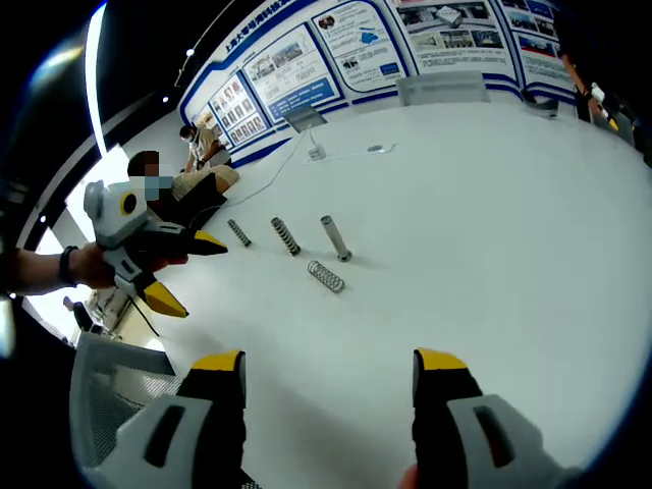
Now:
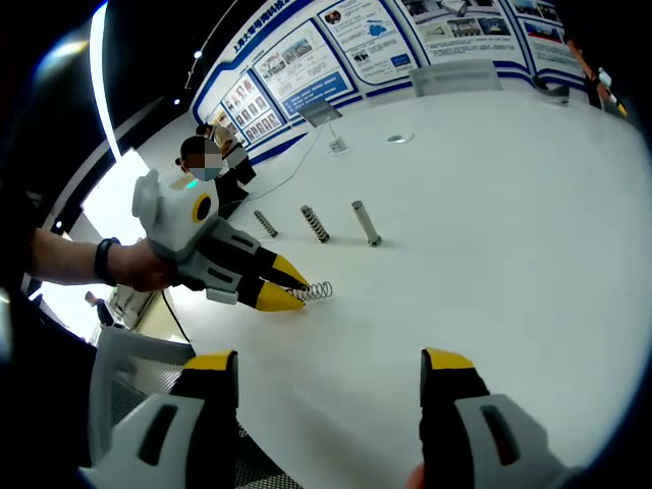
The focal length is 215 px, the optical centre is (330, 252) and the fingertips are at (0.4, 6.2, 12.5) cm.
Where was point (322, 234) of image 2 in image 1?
[293, 247]
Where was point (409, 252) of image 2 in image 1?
[379, 268]
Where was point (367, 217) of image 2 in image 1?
[336, 232]
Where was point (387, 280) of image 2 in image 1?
[356, 297]
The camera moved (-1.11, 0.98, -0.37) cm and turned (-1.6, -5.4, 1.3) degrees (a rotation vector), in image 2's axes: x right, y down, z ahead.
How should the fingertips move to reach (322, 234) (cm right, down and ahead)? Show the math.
Match in image 1: (293, 247)
Lens distortion: small
Without the rotation = (293, 247) rotated by (1.6, 5.4, -1.3) degrees = (313, 242)
Parallax in x = 313 - 322 = -9 px, too small to triangulate
Estimated depth ≈ 29.1 cm
Right of the camera = (x - centre x) * depth / focal length = (322 - 330) * 29.1 / 215 = -1.1 cm
Down from the camera = (y - centre y) * depth / focal length = (234 - 252) * 29.1 / 215 = -2.4 cm
Offset = (right, down, depth) - fingertips = (-1.1, -2.4, 29.1) - (0.4, 6.2, 12.5) = (-1.5, -8.6, 16.6) cm
Between the fingers? no
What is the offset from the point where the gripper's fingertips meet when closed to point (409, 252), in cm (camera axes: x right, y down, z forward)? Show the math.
Match in image 1: (379, 268)
Lens distortion: small
Without the rotation = (379, 268) rotated by (1.6, 5.4, -1.3) degrees = (401, 261)
Parallax in y = 261 - 252 = 9 px, too small to triangulate
Estimated depth ≈ 21.3 cm
Right of the camera ≈ 8.2 cm
Down from the camera ≈ 0.0 cm
Offset = (right, down, depth) - fingertips = (8.2, 0.0, 21.3) - (0.4, 6.2, 12.5) = (7.8, -6.2, 8.8) cm
Between the fingers? no
